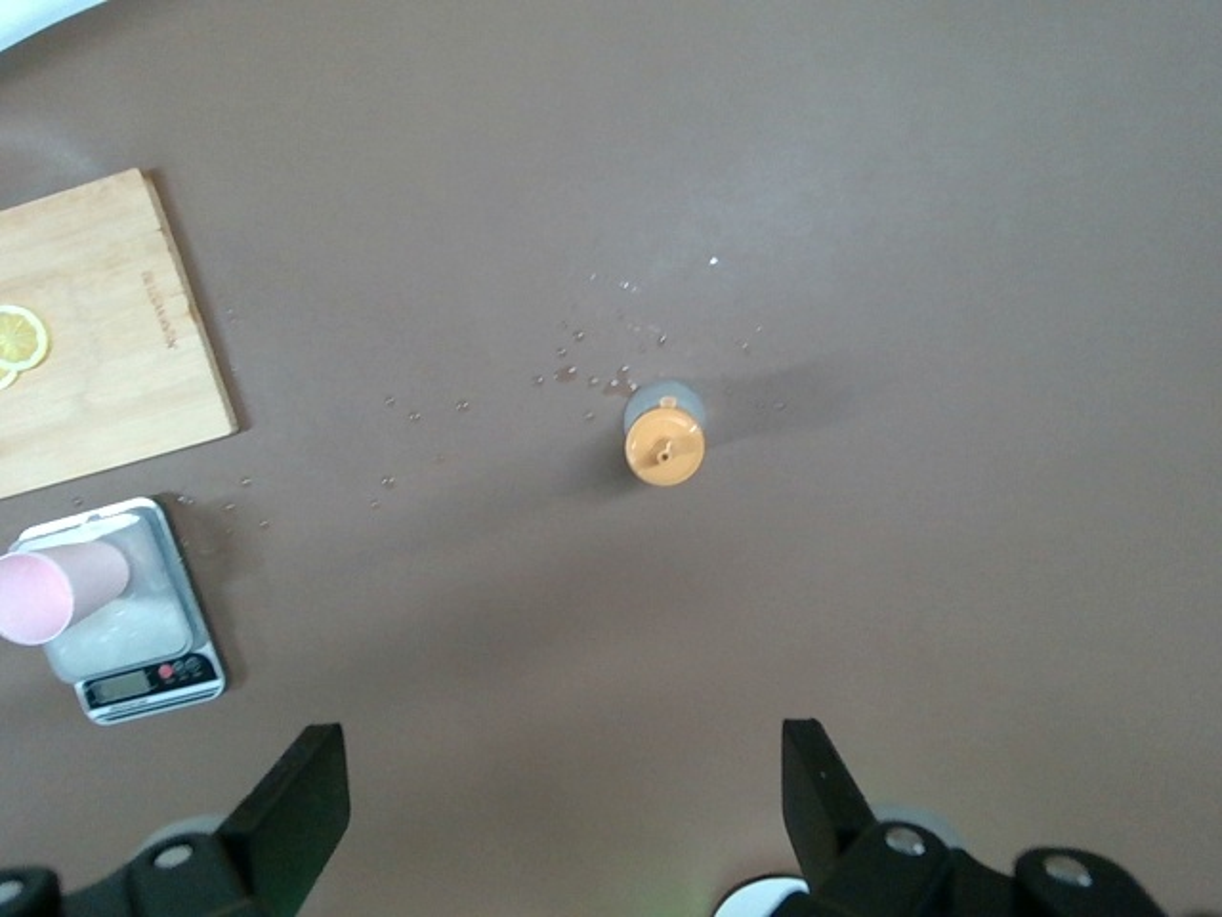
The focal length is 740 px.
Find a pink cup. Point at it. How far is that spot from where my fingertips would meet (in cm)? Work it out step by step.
Where the fingertips would meet: pixel (566, 730), depth ≈ 16.4 cm
Pink cup: pixel (52, 587), depth ≈ 58.2 cm
Ahead = object depth - fingertip depth = 58.2 - 16.4 = 41.8 cm
Right of the fingertips ≈ -43.7 cm
Down from the fingertips ≈ 4.0 cm
Total distance = sqrt(ahead^2 + right^2 + down^2) = sqrt(41.8^2 + (-43.7)^2 + 4.0^2) = 60.6 cm
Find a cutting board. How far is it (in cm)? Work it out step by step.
Pixel: (125, 390)
Opposite edges: (43, 199), (119, 465)
Span in pixels = sqrt((119 - 43)^2 + (465 - 199)^2) = 277 px
True span ≈ 24.0 cm
Depth = focal length * true span / span in pixels = 740 * 24.0 / 277 = 64.1 cm
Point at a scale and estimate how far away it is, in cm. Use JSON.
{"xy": [142, 658], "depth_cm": 68.6}
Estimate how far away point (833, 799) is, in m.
0.117
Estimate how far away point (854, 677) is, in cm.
68.5
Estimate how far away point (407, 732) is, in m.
0.724
